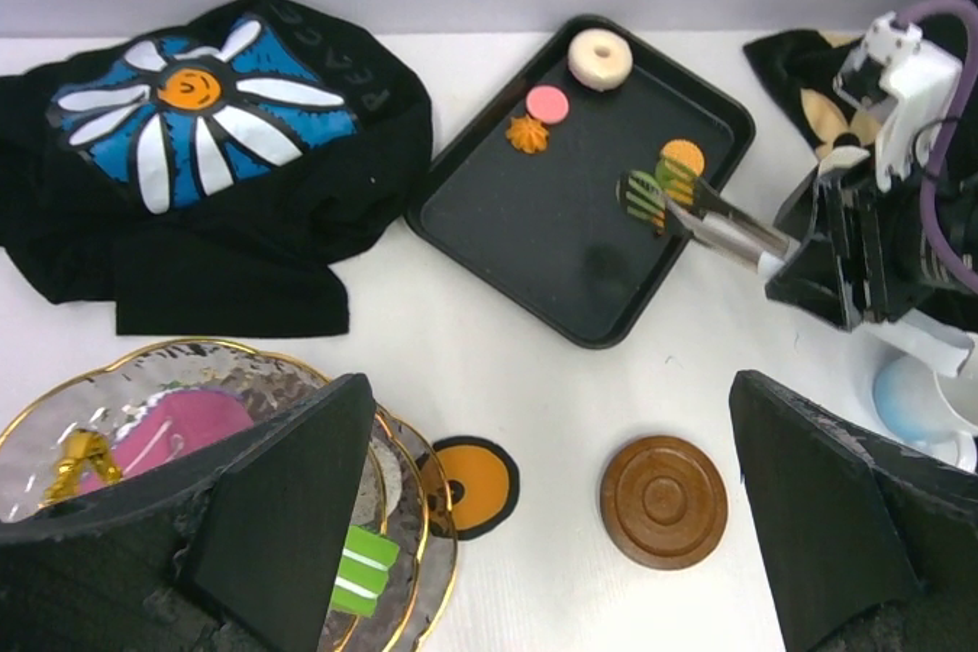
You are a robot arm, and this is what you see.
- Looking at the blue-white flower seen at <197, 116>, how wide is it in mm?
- 179 mm or so.
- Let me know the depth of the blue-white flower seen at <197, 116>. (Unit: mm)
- Around 480 mm.
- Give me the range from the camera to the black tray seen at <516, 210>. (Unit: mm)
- Around 606 mm.
